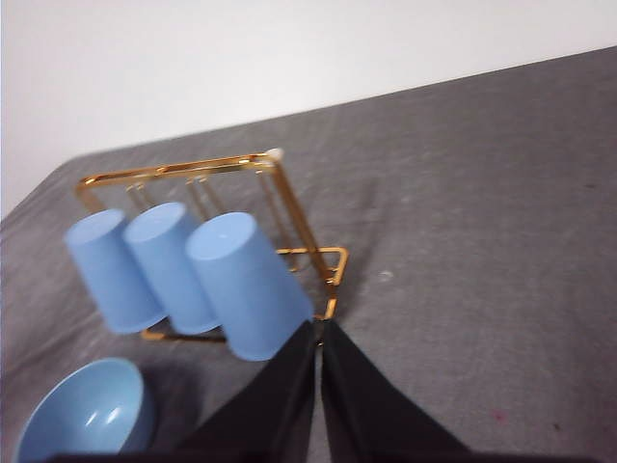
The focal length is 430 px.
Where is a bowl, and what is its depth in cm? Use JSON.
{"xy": [82, 412], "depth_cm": 41.1}
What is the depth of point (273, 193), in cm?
61.8
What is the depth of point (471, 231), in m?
0.443
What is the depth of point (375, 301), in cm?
42.1
